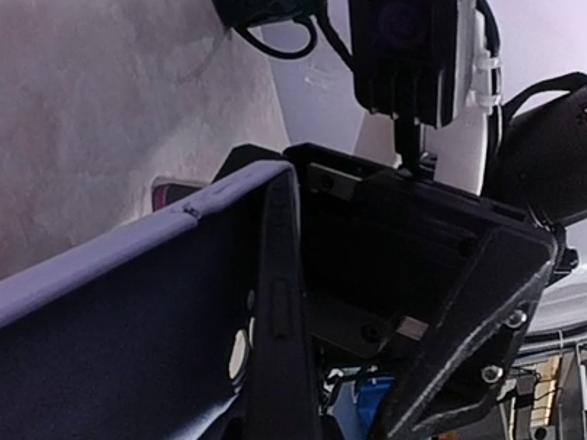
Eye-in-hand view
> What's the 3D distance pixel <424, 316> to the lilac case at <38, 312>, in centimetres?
13.4 cm
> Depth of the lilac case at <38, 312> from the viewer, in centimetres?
7.9 cm
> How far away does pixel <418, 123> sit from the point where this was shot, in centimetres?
15.5 cm
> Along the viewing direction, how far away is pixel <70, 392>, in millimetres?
90 mm
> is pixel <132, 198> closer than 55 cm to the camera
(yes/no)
Yes
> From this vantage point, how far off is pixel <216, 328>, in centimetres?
13.3 cm
